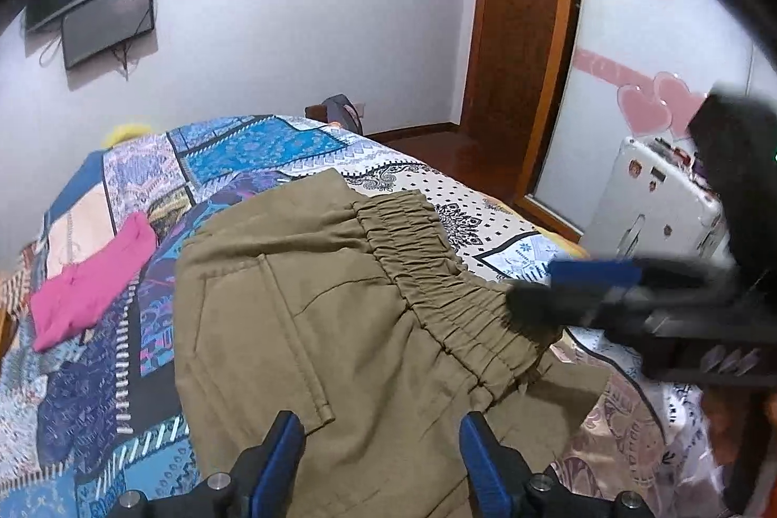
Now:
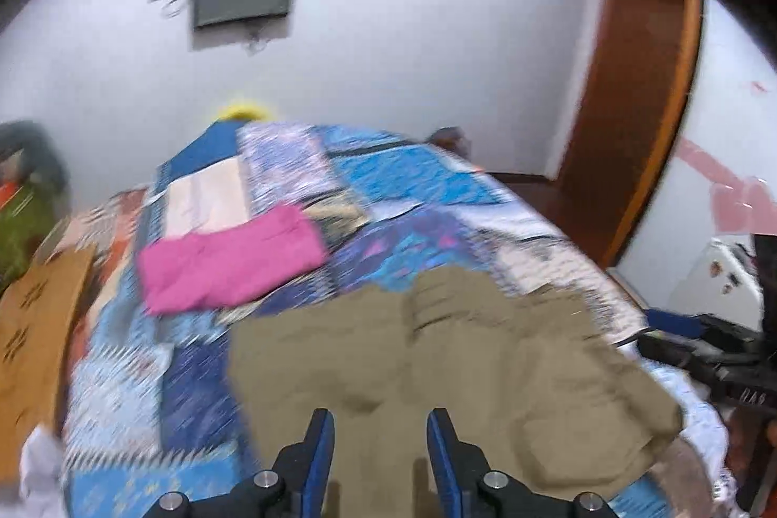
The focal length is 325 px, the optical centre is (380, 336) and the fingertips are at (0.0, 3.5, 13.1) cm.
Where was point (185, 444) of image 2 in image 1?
[53, 458]
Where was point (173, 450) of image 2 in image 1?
[47, 465]
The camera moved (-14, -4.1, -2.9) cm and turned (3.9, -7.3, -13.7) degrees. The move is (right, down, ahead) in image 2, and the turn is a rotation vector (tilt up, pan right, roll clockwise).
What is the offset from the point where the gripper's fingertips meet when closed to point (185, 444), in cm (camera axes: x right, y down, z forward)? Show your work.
In image 1: (53, 458)
Lens distortion: too large to triangulate
Estimated depth ≈ 23.6 cm
Right of the camera ≈ -17.2 cm
Down from the camera ≈ 9.5 cm
Offset = (right, down, depth) − fingertips = (-17.2, 9.5, 23.6) − (0.0, 3.5, 13.1) = (-17.2, 6.0, 10.5) cm
Between the fingers? no
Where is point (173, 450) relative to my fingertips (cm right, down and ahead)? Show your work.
In image 1: (47, 465)
Lens distortion: too large to triangulate
Estimated depth ≈ 23.0 cm
Right of the camera ≈ -18.3 cm
Down from the camera ≈ 10.1 cm
Offset = (right, down, depth) − fingertips = (-18.3, 10.1, 23.0) − (0.0, 3.5, 13.1) = (-18.3, 6.6, 9.9) cm
Between the fingers? no
